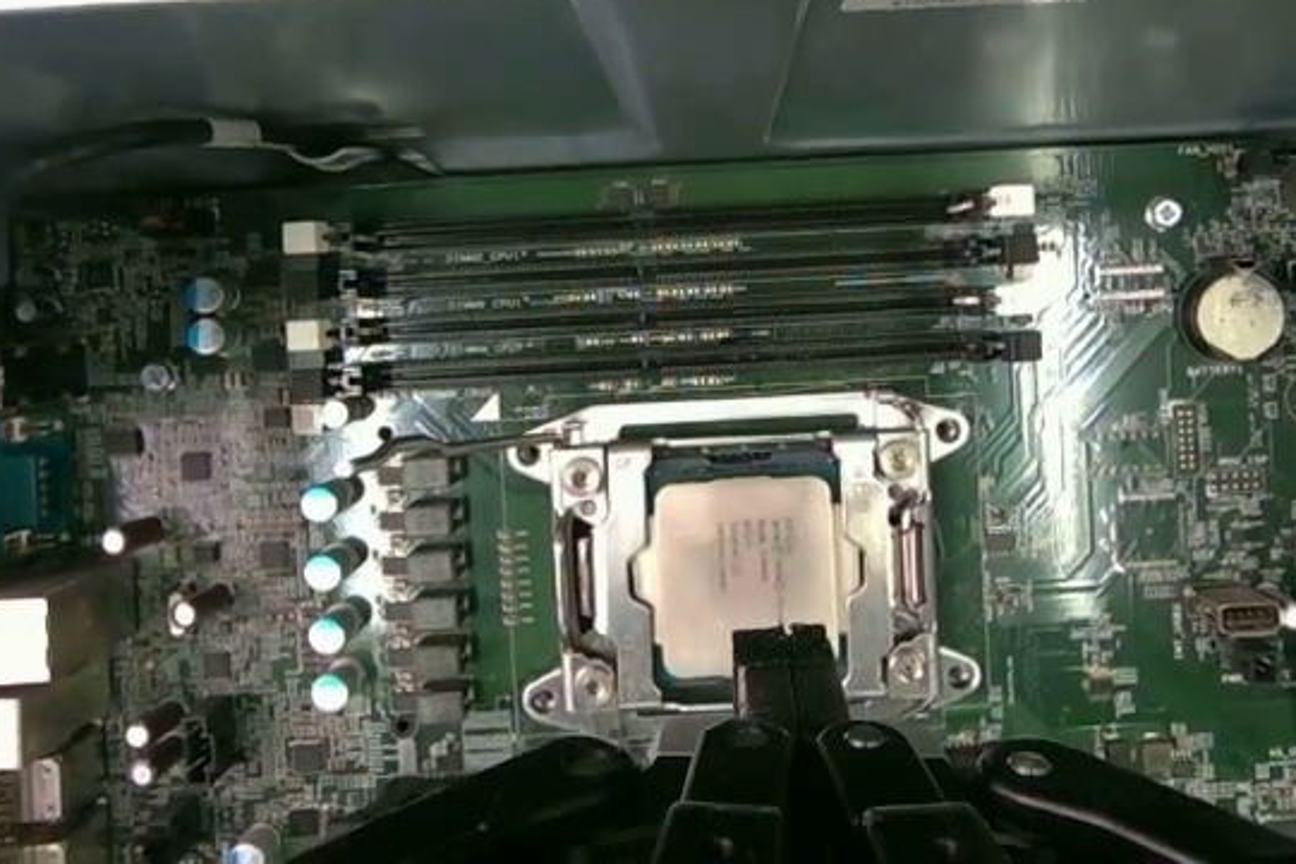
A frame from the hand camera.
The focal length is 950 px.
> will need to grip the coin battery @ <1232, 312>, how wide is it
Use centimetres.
2.3 cm.
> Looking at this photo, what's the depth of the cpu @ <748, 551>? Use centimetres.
20.5 cm.
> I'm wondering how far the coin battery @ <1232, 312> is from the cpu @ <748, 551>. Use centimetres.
11.9 cm.
